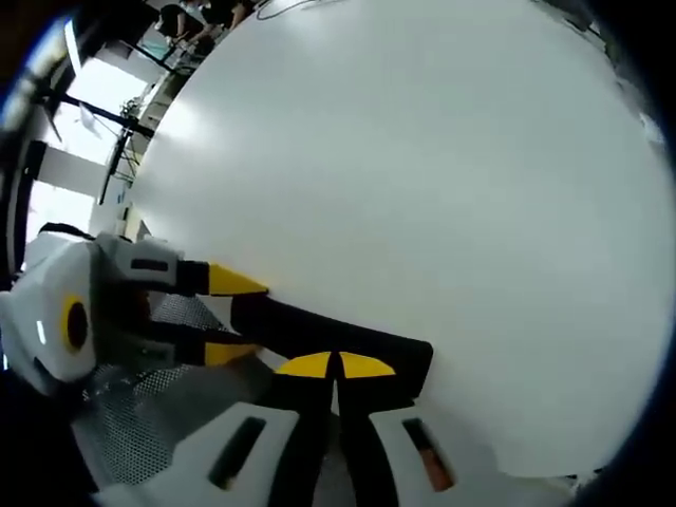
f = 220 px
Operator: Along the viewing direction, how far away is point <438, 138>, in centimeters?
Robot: 13.1 centimeters
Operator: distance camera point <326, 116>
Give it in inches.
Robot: 6.8 inches
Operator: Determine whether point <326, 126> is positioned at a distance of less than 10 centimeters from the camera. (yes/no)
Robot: No
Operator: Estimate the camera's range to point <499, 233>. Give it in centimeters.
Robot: 11.0 centimeters
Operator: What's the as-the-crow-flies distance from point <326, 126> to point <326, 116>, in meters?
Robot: 0.012 meters
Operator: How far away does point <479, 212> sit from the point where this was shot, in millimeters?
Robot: 117 millimeters
